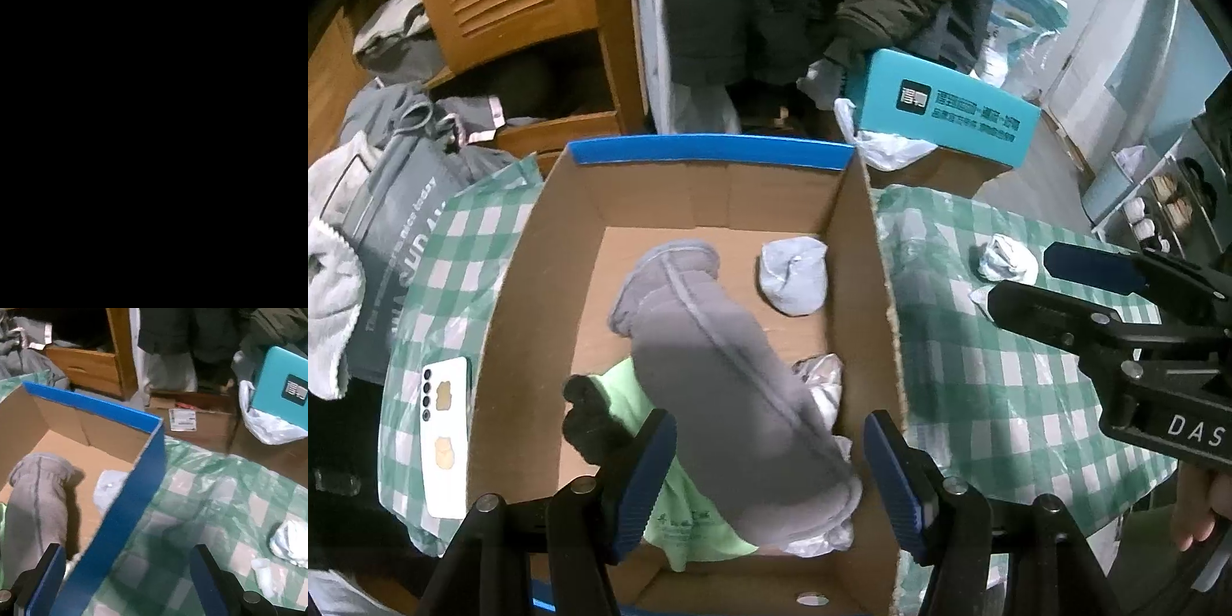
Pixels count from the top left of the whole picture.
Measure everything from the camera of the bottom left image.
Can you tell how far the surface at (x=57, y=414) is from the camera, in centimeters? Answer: 32.8 cm
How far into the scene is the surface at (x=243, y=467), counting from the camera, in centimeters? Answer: 29.7 cm
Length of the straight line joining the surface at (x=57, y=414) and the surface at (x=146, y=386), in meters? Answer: 0.460 m
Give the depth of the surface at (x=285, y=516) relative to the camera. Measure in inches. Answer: 10.9 in
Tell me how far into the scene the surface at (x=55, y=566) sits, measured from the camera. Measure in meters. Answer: 0.091 m
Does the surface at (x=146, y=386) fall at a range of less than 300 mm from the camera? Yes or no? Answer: no
